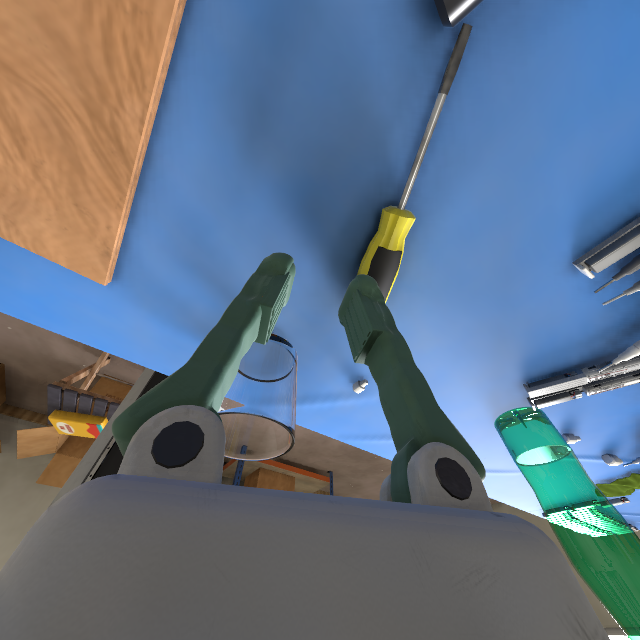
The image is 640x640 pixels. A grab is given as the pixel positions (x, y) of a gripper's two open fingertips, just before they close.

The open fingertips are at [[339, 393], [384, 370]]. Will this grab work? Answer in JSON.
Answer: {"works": true}

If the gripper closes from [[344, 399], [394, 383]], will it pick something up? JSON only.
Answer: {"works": false, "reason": "misses"}

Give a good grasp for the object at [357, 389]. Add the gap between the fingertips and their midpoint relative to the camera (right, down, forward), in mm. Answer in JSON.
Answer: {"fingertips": [[351, 376], [368, 387]], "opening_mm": 30, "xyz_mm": [48, 73, 299]}

